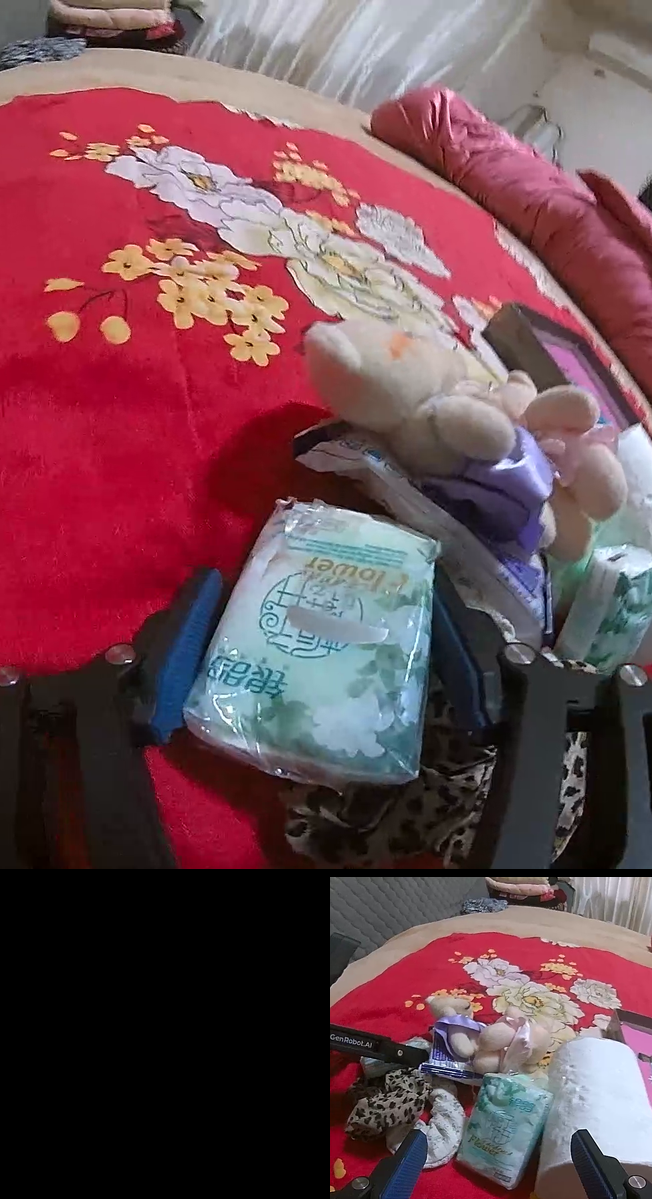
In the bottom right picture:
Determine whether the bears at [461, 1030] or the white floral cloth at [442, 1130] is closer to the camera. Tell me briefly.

The white floral cloth, by the look of it.

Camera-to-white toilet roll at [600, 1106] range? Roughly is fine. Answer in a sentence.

The white toilet roll at [600, 1106] sits about 14cm away.

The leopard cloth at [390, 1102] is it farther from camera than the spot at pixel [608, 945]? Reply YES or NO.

NO

